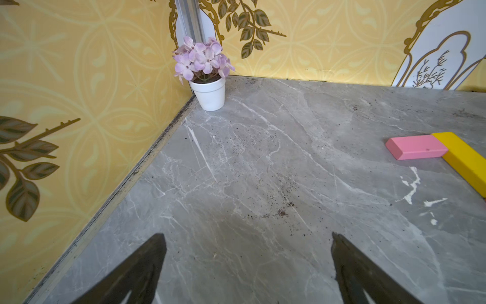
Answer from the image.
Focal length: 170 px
| L/R of the pink bar w.r.t. gripper | Right. |
| approach-axis distance from the jaw tips to the pink bar | 5.7 inches. |
